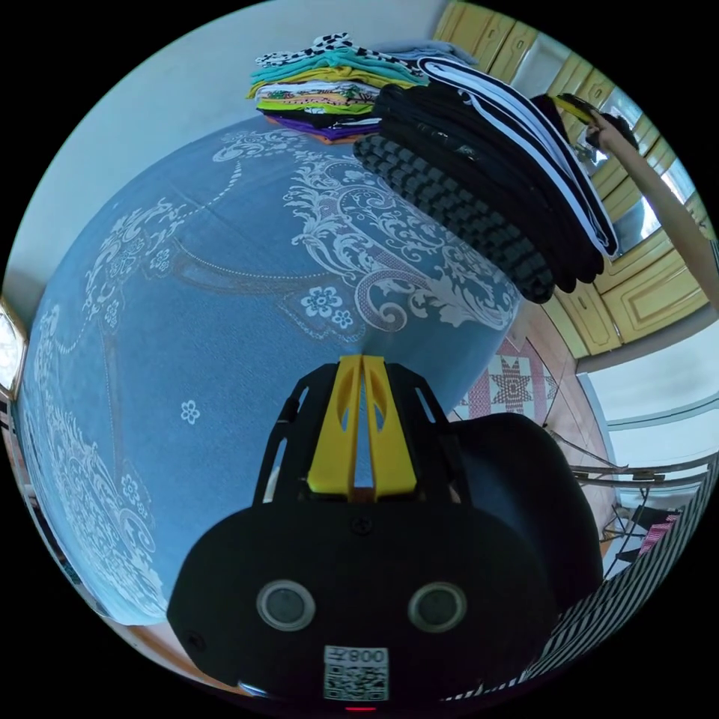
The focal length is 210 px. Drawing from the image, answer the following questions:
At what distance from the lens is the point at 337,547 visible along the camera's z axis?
0.137 feet

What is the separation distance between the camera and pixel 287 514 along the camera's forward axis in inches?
1.86
